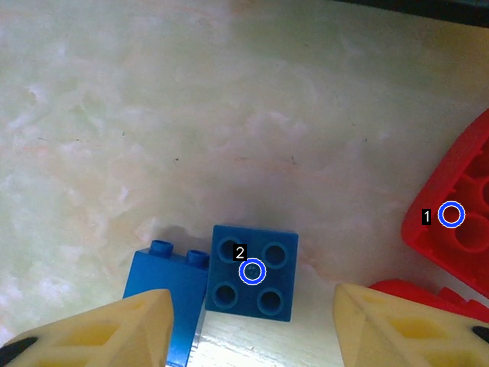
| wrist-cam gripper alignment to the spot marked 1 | right: 70 millimetres, up: 19 millimetres |
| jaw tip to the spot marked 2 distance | 15 millimetres |
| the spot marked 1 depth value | 103 millimetres |
